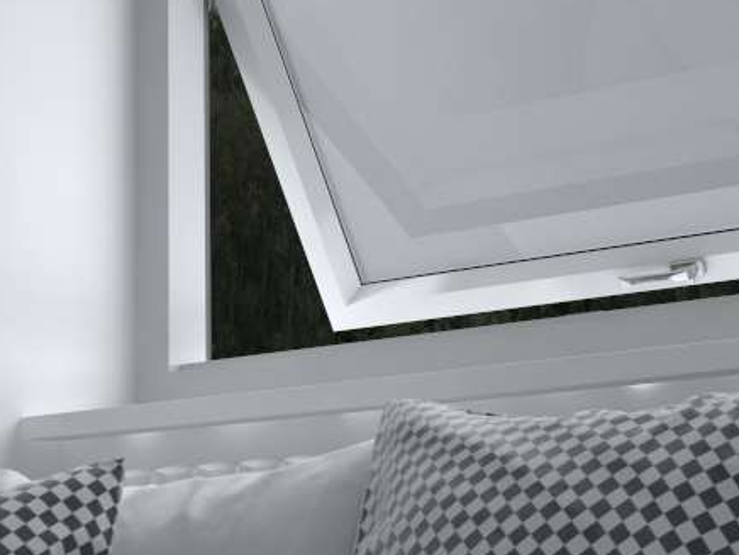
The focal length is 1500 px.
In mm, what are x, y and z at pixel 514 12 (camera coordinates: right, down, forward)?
(209, -384, 2157)

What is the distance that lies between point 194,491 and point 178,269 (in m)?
0.83

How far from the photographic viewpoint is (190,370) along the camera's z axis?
218 cm

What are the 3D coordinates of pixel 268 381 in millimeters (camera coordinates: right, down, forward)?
(-136, 140, 2095)

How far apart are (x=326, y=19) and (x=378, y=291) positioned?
1.48 feet

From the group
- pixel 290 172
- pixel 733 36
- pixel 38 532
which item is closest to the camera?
pixel 38 532

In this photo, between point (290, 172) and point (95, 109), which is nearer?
point (95, 109)

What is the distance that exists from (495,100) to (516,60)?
8 centimetres

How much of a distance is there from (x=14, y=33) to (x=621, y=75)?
0.85 metres

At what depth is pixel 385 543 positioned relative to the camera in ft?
4.07

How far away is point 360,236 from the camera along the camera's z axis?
2.46 meters

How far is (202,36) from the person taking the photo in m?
2.34

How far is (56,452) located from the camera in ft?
6.90

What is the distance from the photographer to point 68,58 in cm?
220

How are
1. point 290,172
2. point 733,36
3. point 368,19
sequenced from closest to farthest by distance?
point 733,36 → point 368,19 → point 290,172

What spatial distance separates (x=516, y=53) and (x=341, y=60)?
0.30m

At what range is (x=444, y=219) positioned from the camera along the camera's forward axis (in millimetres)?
2364

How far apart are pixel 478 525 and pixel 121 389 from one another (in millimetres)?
1145

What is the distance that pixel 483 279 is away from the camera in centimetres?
235

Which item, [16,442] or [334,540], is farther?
[16,442]

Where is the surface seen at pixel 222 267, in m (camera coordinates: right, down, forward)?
(-0.74, -0.06, 7.83)

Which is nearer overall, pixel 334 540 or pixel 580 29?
pixel 334 540

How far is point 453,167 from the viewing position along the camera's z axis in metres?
2.32
